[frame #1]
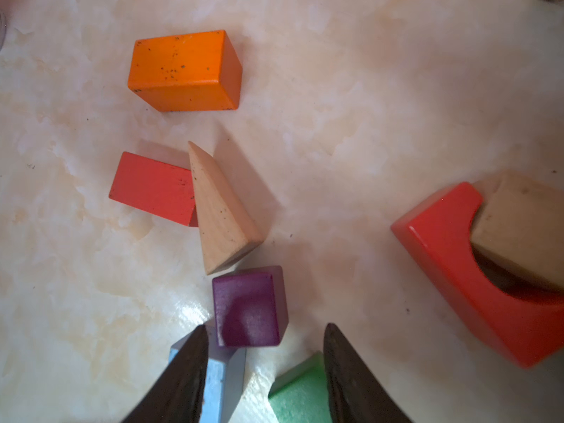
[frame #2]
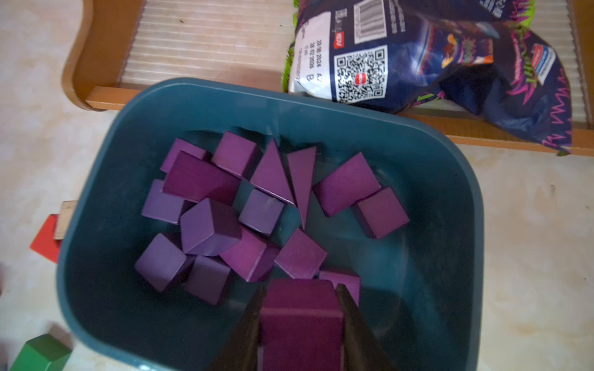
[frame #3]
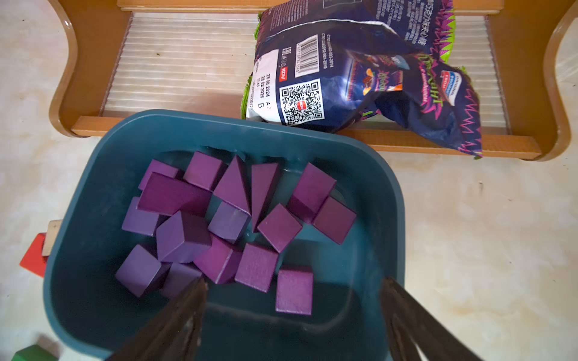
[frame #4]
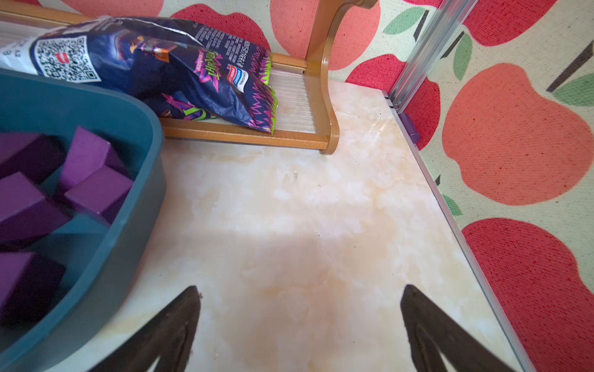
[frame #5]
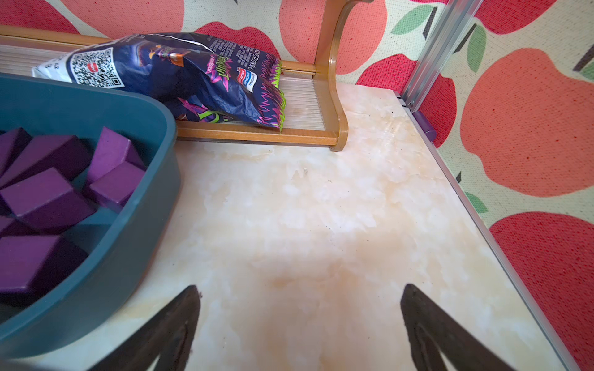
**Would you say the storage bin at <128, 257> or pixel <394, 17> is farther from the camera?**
pixel <394, 17>

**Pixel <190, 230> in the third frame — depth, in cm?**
17.6

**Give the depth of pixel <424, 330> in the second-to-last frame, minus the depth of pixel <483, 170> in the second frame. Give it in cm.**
-10.4

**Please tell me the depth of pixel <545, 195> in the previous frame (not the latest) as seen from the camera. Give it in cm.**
23.9

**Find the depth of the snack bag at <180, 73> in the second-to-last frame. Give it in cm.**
18.2

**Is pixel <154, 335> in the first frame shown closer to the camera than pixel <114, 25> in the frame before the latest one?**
yes

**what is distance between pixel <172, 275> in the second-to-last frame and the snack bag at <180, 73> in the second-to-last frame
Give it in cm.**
15.5

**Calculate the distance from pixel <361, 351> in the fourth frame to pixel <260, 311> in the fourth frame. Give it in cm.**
8.0

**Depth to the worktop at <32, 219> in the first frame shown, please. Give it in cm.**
16.5

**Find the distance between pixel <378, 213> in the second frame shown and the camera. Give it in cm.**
15.6

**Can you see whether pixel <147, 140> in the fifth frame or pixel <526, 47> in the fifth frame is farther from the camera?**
pixel <526, 47> in the fifth frame

